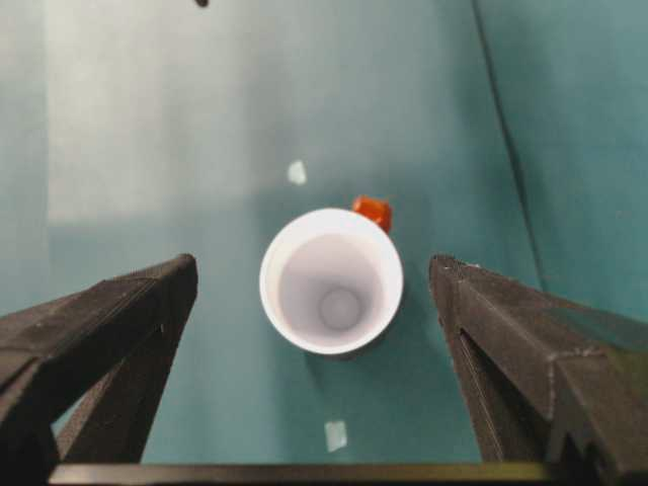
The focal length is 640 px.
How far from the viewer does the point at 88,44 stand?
49.9cm

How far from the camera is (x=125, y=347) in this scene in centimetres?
8.6

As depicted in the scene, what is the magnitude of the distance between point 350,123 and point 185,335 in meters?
0.19

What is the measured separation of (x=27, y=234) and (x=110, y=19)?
7.31 inches

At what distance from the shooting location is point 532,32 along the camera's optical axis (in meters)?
0.48

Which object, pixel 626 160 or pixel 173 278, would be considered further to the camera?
pixel 626 160

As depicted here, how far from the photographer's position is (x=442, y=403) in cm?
41.1

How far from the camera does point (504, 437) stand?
9.5 cm

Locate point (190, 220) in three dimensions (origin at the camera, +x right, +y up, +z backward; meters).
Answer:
(-0.105, 0.038, -0.456)

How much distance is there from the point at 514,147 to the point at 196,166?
231 millimetres

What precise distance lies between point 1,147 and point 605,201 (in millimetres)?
450

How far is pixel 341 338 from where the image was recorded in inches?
14.67

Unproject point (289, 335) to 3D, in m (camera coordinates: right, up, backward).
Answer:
(-0.026, -0.034, -0.343)

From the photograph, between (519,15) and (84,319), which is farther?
(519,15)

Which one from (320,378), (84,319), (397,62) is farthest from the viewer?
(397,62)

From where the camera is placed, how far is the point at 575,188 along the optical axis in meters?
0.44

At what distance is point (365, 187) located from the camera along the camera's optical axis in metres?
0.45

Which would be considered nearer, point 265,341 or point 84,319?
point 84,319

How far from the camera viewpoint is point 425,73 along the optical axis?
0.47 m

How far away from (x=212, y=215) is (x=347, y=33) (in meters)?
0.17

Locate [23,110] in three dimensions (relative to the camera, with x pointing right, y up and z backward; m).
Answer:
(-0.244, 0.126, -0.489)

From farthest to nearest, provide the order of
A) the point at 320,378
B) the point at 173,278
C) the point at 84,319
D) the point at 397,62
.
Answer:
the point at 397,62 → the point at 320,378 → the point at 173,278 → the point at 84,319

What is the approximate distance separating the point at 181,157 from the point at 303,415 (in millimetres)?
209
